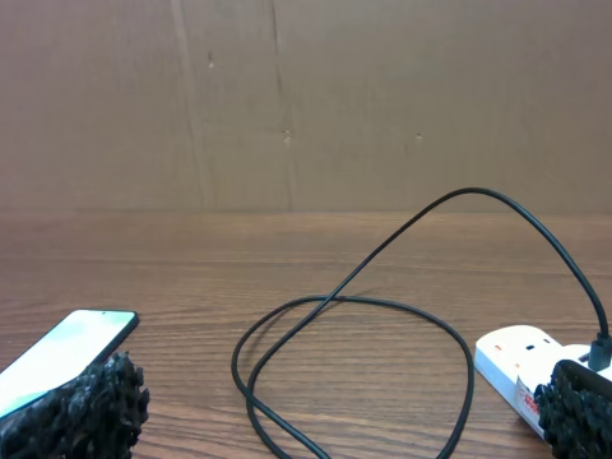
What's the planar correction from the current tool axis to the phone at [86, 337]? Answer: Left 249 millimetres; down 182 millimetres
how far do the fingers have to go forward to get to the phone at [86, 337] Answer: 234 millimetres
